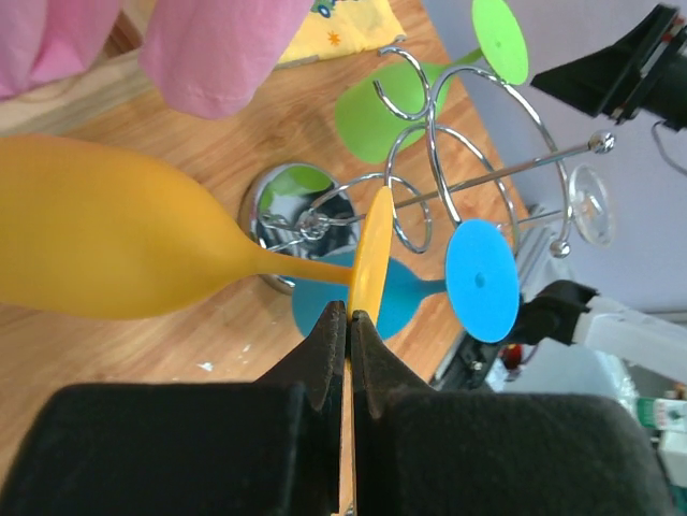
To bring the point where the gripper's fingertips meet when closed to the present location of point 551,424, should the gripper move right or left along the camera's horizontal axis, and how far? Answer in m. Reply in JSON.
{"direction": "right", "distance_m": 0.016}

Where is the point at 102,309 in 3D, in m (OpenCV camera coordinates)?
(-0.100, 0.019, 0.168)

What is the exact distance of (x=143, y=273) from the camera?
0.531ft

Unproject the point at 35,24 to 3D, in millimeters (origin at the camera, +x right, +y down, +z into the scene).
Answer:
(-182, -137, 240)

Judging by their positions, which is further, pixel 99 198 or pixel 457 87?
pixel 457 87

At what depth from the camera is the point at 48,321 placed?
31.2cm

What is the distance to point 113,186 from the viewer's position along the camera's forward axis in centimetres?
16.0

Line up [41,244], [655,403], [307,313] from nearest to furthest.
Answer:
[41,244] → [307,313] → [655,403]

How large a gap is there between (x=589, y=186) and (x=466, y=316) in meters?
0.19

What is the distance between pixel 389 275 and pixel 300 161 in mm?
210

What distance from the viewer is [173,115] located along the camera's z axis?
0.40 metres

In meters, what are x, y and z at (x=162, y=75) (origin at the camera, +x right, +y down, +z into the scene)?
(-0.110, -0.109, 0.244)

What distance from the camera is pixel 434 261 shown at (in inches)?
23.94

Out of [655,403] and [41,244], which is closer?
[41,244]

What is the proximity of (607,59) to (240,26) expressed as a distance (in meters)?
0.36

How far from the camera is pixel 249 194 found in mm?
428

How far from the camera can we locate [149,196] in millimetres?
164

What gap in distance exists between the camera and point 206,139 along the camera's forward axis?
415 mm

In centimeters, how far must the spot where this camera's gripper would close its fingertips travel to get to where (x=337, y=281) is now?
1.7

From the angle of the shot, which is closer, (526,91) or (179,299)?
(179,299)

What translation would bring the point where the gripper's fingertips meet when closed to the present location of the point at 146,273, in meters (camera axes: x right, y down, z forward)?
(-0.078, -0.014, 0.013)

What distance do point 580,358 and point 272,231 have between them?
734mm

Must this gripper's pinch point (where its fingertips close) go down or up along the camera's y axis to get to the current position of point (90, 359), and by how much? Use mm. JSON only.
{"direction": "down", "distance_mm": 58}

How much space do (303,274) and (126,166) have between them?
8.4 centimetres

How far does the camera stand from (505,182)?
2.521ft

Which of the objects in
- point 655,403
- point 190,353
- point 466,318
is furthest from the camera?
point 655,403

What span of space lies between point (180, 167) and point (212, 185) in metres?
0.03
